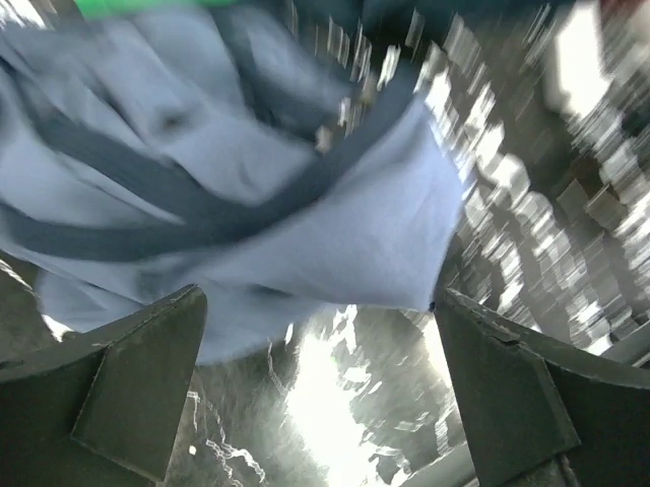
Let me know the depth of point (187, 32). [cm] Return JSON.
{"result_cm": 19.2}
camera to point (411, 16) distance pls
[cm] Return JSON.
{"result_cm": 30.3}
Distance between point (187, 32) and point (362, 183) please
[cm] Return JSON.
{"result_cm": 11.5}
Point (591, 226) vs point (516, 388): how much deeper into the scene is the first (cm)? Return JSON.
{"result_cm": 28.2}
Work out how far point (85, 205) is from the camera's viewpoint. [cm] Return JSON.
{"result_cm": 17.4}
I want to know how far point (591, 226) is from point (85, 205). [cm] Return JSON.
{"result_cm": 40.5}
From this vantage point, how far off is point (527, 423) (cm)? Return JSON.
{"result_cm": 8.2}
